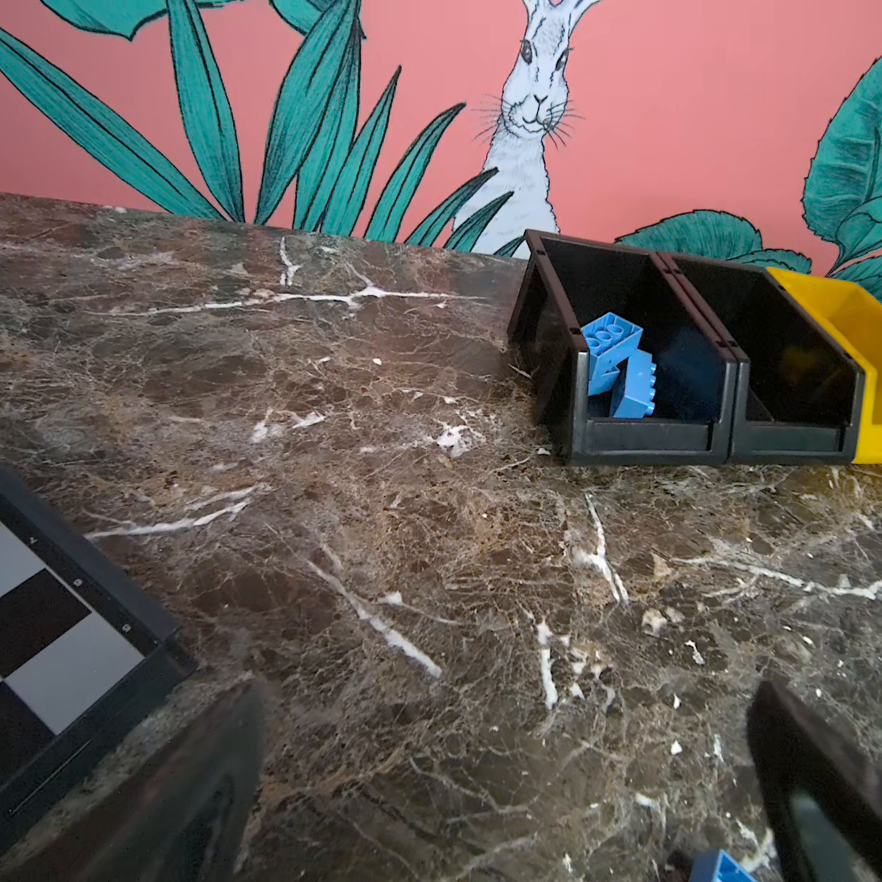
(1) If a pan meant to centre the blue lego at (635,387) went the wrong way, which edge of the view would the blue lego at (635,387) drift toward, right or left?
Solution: right
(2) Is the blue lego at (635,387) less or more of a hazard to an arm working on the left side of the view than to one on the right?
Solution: less
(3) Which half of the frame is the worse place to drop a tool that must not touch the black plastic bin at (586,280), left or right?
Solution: right
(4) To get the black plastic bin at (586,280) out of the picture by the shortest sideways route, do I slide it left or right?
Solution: right
